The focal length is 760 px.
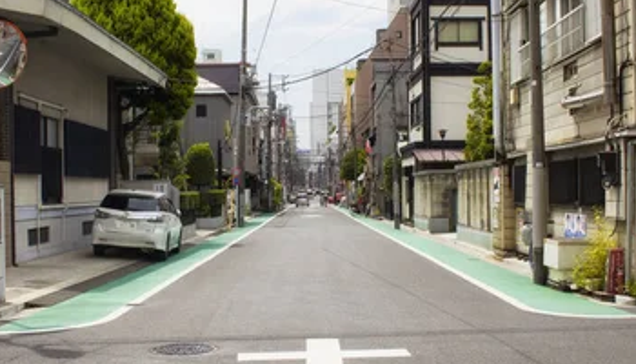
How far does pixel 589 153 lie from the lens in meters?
14.0

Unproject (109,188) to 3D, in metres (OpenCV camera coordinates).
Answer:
(-6.82, 0.21, 24.95)

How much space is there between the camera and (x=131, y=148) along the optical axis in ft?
104

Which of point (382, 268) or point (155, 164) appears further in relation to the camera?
point (155, 164)

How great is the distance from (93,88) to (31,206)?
21.3 feet

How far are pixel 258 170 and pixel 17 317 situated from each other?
64065mm

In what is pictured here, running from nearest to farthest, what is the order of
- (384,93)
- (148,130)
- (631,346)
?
1. (631,346)
2. (148,130)
3. (384,93)

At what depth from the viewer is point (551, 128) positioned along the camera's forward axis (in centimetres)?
1567

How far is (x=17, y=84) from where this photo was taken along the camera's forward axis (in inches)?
651

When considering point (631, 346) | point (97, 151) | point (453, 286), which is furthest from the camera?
point (97, 151)

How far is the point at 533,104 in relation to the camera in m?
14.4

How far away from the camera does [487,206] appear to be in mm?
22606

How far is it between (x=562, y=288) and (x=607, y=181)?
201 centimetres

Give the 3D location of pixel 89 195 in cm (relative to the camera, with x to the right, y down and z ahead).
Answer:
(-669, 40, 2231)

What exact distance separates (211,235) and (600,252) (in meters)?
21.8

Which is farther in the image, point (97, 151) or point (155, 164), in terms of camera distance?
point (155, 164)

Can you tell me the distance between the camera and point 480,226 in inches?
931

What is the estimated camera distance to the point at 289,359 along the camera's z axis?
750cm

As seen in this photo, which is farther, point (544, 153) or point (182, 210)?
point (182, 210)

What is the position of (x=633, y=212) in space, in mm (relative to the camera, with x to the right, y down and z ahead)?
(4854, 464, 11870)

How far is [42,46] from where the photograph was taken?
1836 centimetres

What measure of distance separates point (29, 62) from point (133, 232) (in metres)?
4.62

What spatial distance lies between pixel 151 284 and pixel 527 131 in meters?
9.09
